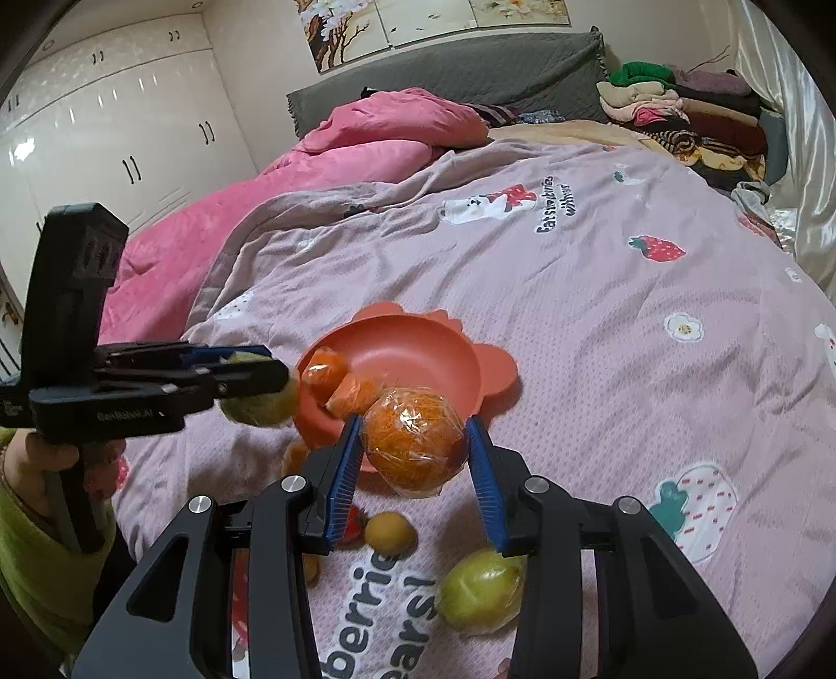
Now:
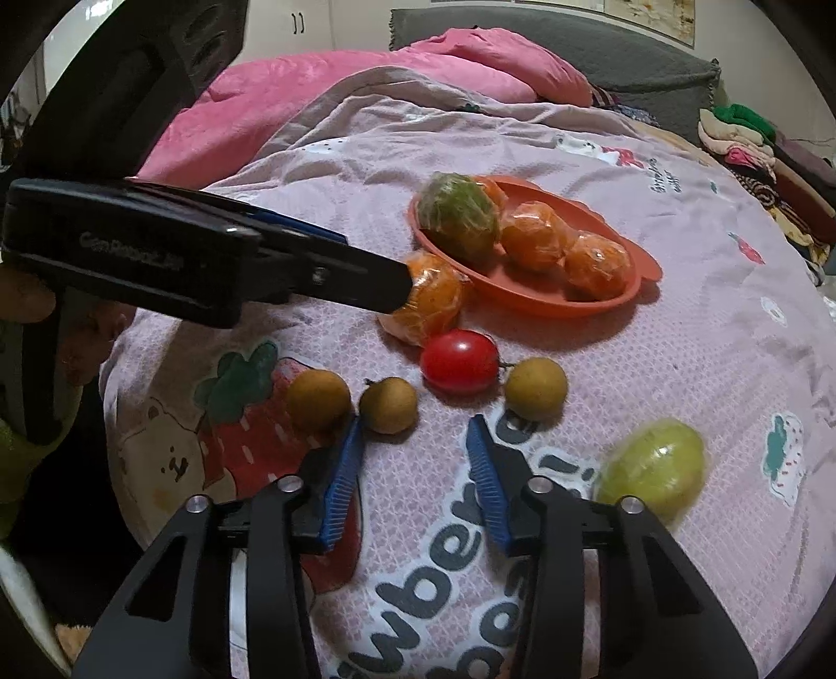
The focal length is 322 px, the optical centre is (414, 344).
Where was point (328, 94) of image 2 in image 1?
[225, 251]
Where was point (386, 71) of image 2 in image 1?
[268, 206]
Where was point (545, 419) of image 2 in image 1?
[402, 552]
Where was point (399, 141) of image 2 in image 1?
[290, 289]
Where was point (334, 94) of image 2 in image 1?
[230, 249]
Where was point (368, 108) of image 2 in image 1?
[264, 250]
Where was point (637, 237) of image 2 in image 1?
[505, 324]
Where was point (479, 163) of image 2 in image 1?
[358, 290]
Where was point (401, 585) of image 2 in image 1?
[328, 662]
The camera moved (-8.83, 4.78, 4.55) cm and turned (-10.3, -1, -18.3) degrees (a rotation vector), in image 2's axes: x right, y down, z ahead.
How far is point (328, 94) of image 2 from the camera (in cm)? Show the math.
Match in image 1: (225, 251)
Lens distortion: too large to triangulate
Depth by eye ≈ 32.0 cm
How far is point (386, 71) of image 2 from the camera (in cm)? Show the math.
Match in image 1: (268, 206)
Lens distortion: too large to triangulate
Depth by eye ≈ 33.7 cm
